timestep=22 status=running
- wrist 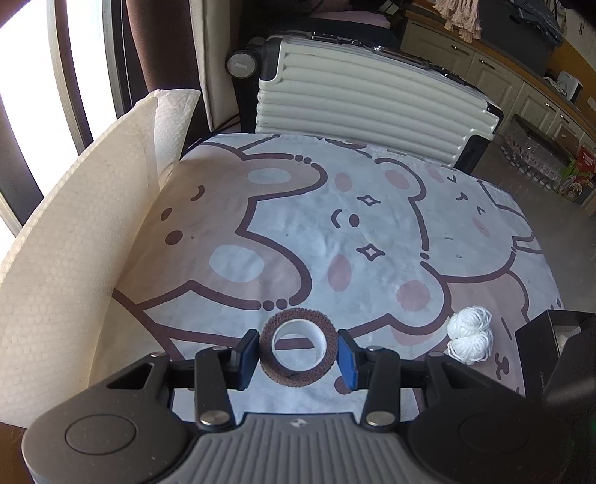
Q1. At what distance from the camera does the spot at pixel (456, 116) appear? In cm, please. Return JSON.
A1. {"answer_cm": 44.4}

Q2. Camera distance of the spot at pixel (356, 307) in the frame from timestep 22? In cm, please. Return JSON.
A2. {"answer_cm": 29.7}

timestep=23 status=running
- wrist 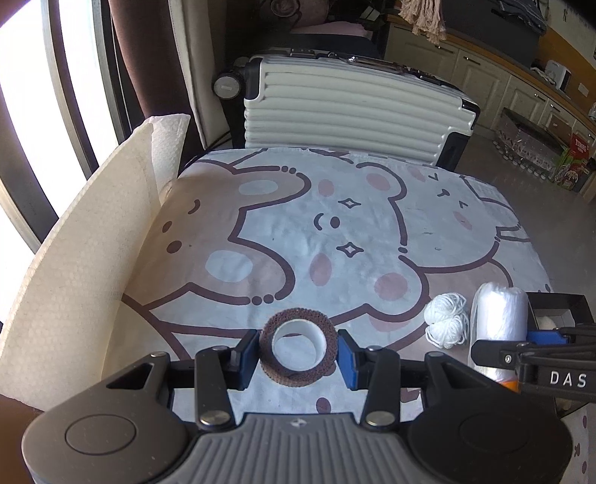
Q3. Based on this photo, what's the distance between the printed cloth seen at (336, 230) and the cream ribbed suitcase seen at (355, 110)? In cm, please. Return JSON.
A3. {"answer_cm": 26.0}

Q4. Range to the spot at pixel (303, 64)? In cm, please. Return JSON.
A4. {"answer_cm": 43.6}

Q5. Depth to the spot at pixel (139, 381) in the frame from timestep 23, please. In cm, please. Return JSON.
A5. {"answer_cm": 7.4}

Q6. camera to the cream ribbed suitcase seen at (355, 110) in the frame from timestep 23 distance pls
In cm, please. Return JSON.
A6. {"answer_cm": 49.4}

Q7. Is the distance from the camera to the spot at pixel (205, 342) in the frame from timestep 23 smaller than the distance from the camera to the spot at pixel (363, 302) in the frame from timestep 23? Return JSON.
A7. {"answer": true}

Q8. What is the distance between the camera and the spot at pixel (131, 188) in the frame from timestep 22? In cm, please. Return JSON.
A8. {"answer_cm": 28.8}

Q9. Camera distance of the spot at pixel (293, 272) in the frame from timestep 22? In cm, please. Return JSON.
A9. {"answer_cm": 31.8}

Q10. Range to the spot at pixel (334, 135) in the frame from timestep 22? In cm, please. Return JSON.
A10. {"answer_cm": 50.9}

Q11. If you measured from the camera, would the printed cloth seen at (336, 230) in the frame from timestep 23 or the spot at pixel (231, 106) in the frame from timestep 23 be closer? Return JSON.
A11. {"answer": "printed cloth seen at (336, 230) in the frame from timestep 23"}

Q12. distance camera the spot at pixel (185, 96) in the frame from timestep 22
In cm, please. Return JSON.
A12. {"answer_cm": 33.4}

